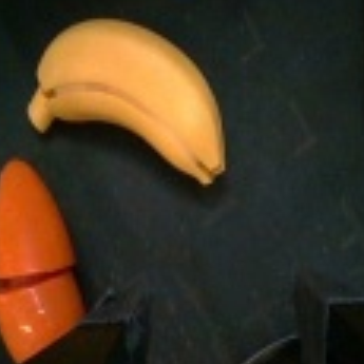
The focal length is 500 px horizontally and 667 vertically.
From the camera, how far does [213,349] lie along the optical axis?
0.713 feet

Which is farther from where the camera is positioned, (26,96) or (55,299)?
(26,96)

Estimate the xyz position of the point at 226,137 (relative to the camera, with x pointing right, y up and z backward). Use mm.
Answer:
(21, 15, -233)

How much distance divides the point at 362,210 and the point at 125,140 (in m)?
0.11

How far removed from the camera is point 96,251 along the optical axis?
228mm

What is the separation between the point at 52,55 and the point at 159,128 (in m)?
0.05

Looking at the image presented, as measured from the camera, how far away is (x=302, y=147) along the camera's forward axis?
230 mm

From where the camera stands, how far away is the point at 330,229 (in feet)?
0.73

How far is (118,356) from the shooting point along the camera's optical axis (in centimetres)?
10.6

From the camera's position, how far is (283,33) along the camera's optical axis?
0.786 feet

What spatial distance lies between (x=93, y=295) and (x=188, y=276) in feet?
0.14

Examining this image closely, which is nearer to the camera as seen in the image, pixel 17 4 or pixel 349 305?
pixel 349 305

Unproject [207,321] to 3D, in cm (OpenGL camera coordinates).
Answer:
(1.1, -4.7, -22.0)

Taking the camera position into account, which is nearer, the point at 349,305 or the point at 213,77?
the point at 349,305

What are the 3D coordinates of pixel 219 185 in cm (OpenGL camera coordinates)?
(1.7, -0.1, -23.0)

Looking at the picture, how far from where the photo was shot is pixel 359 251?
22.0cm

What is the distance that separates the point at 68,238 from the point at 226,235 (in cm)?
7.0

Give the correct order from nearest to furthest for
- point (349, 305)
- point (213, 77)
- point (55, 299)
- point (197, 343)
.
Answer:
point (349, 305)
point (55, 299)
point (197, 343)
point (213, 77)

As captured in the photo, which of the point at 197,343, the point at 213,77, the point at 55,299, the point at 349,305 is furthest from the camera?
the point at 213,77

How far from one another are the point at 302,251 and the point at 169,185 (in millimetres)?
65

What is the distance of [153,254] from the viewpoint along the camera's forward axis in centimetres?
22.6

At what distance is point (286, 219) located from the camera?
0.737 feet

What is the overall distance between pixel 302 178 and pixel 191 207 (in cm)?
5.2
